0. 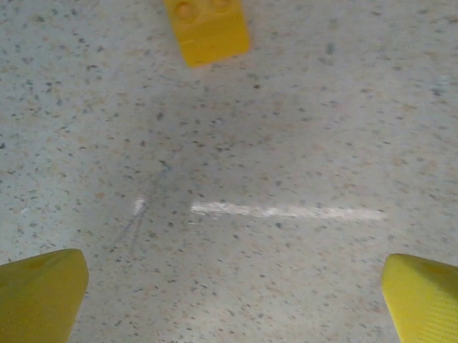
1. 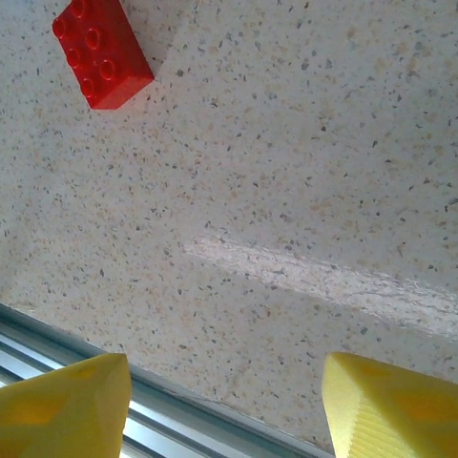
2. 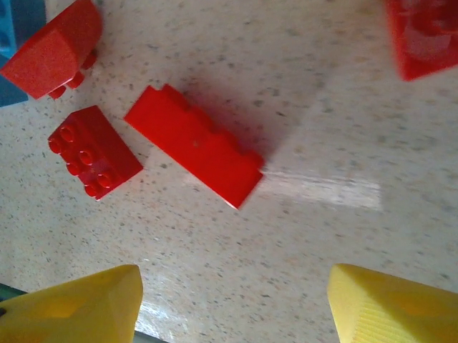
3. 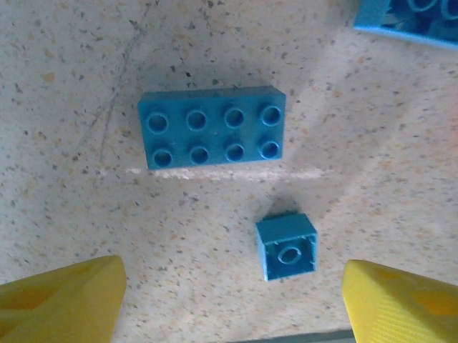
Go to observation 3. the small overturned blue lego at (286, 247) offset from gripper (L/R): 3.1cm right.
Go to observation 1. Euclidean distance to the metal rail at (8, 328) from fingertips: 32.0cm.
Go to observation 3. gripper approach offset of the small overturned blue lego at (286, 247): 5.5cm.
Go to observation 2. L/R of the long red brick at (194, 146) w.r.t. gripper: Left.
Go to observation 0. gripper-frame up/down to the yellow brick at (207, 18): 6.9cm up.
